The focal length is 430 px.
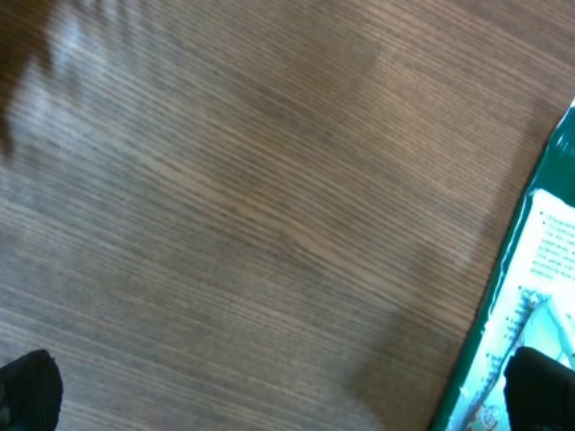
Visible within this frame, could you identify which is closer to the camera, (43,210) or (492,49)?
(43,210)

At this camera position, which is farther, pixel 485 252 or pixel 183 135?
pixel 485 252

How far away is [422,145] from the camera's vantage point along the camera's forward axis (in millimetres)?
200

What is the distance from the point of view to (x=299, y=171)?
0.192 meters

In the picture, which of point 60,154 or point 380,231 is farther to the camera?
point 380,231

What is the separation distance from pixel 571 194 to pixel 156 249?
0.192 meters

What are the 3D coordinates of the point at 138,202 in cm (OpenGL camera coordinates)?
(-6.3, 0.6, -18.2)

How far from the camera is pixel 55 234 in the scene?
178mm

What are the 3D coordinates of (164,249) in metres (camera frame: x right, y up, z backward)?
(-0.053, -0.015, -0.184)

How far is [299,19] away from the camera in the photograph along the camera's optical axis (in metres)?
0.190

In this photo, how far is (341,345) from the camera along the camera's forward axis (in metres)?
0.197

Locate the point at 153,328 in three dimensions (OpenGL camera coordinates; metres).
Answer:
(-0.058, -0.049, -0.185)

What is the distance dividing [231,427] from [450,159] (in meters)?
0.158

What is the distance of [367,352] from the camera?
0.652ft

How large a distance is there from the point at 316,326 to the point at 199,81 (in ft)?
0.392

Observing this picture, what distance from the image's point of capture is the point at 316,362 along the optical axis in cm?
19.5

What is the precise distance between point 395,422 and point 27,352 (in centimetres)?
16.7

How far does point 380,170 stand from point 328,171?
0.024m

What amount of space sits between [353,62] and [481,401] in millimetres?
164

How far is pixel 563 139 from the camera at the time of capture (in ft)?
0.667

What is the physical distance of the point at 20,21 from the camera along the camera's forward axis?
17.3cm
